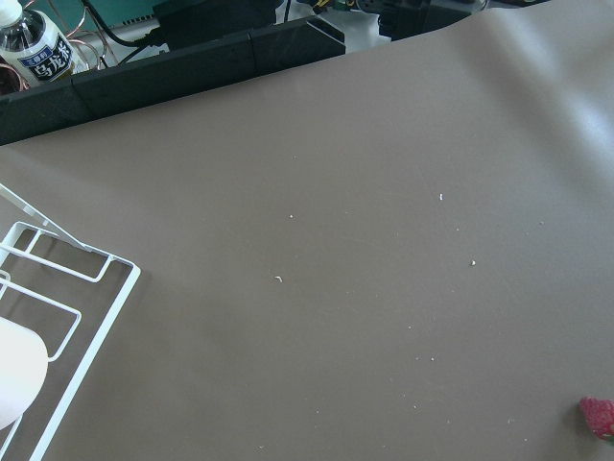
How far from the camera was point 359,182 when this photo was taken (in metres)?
0.442

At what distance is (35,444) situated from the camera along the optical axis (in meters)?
0.354

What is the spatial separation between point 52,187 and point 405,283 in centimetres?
36.0

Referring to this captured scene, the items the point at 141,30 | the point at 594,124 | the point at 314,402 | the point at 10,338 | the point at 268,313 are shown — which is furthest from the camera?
the point at 141,30

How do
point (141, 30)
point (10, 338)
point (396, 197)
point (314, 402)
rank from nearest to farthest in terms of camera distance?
point (10, 338) → point (314, 402) → point (396, 197) → point (141, 30)

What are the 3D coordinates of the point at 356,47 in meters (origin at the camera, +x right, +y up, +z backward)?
(0.071, 0.267, -0.644)

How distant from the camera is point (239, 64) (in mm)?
481

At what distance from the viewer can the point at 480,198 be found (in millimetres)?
432

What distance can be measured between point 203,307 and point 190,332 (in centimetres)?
2.4

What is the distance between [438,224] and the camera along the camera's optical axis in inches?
16.65

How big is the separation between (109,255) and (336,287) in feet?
0.687

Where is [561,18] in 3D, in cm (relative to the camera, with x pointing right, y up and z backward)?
(29.9, 25.2, -52.1)

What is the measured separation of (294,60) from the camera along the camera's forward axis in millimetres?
499

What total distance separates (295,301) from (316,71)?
0.861ft

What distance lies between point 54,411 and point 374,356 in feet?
0.878

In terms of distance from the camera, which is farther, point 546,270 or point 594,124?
point 594,124

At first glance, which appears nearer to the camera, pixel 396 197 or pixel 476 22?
pixel 396 197

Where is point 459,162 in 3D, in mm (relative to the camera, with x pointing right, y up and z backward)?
(152, 71, -448)

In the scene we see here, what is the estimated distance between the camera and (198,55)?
0.455 meters

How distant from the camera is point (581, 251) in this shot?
409 mm

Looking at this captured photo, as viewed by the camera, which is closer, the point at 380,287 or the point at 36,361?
the point at 36,361

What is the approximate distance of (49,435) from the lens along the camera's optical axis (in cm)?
35.4

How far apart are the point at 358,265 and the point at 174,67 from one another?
0.275 m
